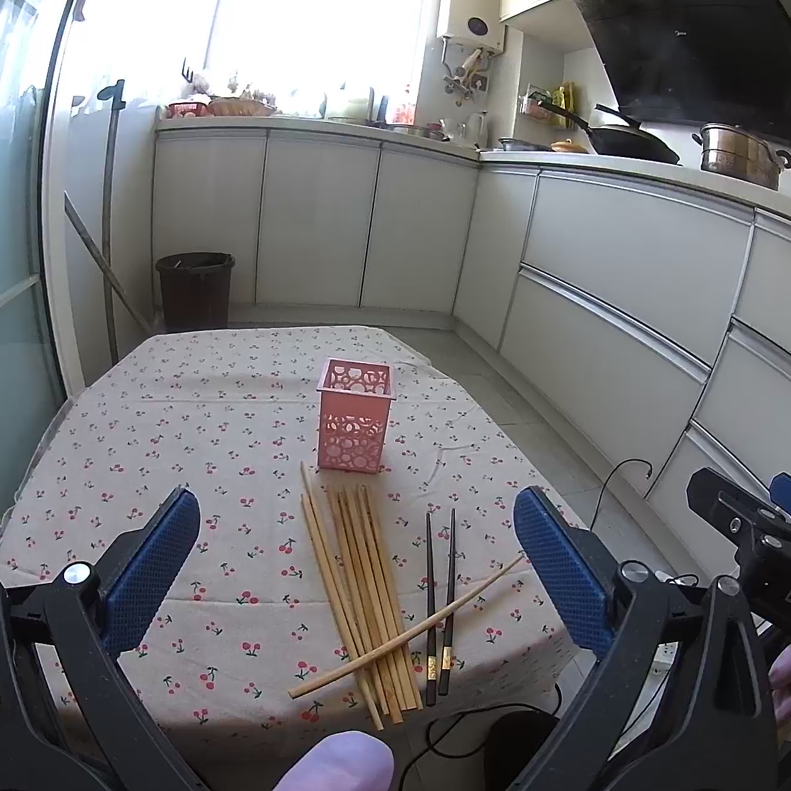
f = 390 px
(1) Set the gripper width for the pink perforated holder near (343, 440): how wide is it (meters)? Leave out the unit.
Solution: 0.067
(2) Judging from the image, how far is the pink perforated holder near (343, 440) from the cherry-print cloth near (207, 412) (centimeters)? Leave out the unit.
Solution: 20.2
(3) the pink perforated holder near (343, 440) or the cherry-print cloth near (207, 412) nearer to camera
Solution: pink perforated holder
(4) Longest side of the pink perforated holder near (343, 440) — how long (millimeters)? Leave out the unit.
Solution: 120
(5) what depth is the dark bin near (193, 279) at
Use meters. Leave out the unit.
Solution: 1.028
